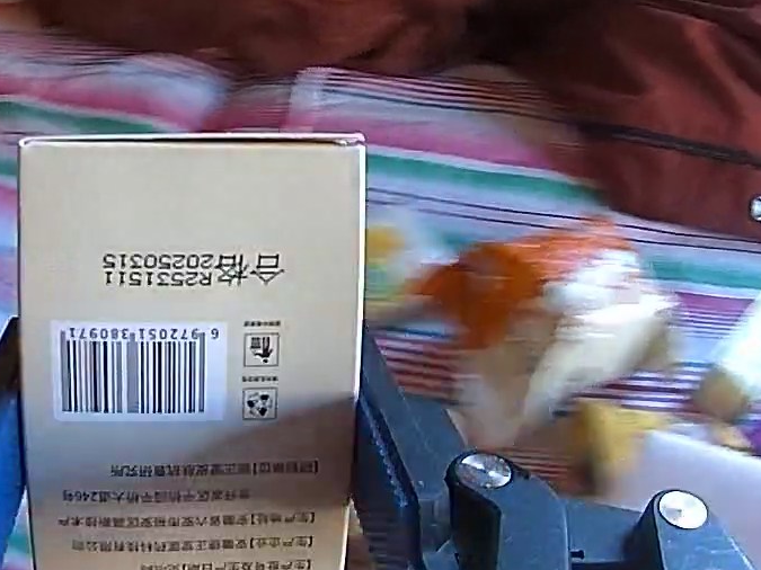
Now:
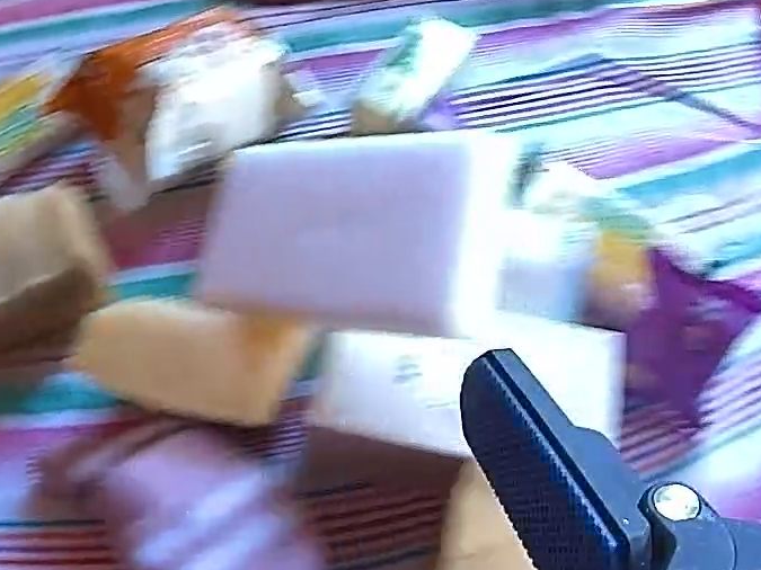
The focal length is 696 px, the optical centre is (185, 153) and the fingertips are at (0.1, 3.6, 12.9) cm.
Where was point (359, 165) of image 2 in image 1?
out of view
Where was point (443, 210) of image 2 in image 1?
out of view
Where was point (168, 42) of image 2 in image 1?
[571, 259]
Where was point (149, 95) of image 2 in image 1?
[550, 320]
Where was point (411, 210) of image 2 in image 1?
out of view
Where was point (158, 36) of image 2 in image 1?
[558, 246]
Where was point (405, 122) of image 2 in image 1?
[753, 402]
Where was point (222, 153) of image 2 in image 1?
[582, 391]
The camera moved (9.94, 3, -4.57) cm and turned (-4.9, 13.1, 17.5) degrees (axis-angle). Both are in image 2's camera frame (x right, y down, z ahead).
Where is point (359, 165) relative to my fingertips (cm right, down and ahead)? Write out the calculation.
In image 1: out of view, so can't triangulate
Depth ≈ 20.7 cm
Right of the camera = (x - centre x) × depth / focal length = (359 - 185) × 20.7 / 696 = 5.2 cm
Down from the camera = (y - centre y) × depth / focal length = (165 - 153) × 20.7 / 696 = 0.4 cm
From the fingertips = (right, down, depth) - fingertips = (5.2, 0.4, 20.7) - (0.1, 3.6, 12.9) = (5.1, -3.2, 7.8) cm
Between the fingers? no
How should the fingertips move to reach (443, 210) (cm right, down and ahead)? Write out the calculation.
In image 1: out of view, so can't triangulate
Depth ≈ 18.0 cm
Right of the camera ≈ 7.0 cm
Down from the camera ≈ 1.5 cm
From the fingertips = (right, down, depth) - fingertips = (7.0, 1.5, 18.0) - (0.1, 3.6, 12.9) = (6.9, -2.1, 5.1) cm
Between the fingers? no
